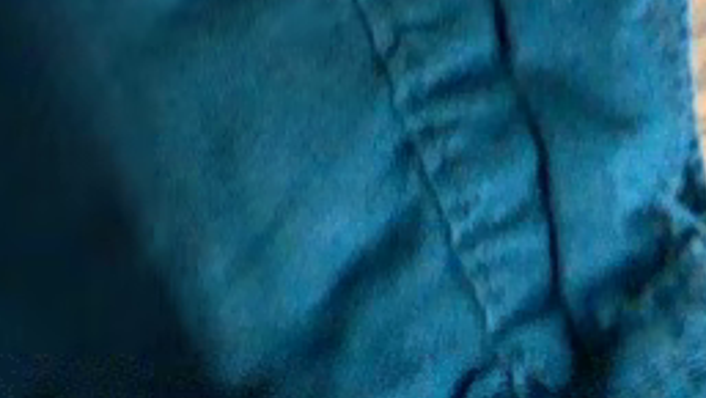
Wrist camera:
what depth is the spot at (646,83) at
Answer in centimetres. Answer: 14.0cm
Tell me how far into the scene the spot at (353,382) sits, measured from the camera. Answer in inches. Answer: 5.7in
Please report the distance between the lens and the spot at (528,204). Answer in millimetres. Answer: 144mm
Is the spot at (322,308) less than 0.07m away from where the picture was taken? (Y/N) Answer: N
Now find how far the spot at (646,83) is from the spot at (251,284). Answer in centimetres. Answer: 6.5cm
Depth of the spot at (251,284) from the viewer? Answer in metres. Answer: 0.132m
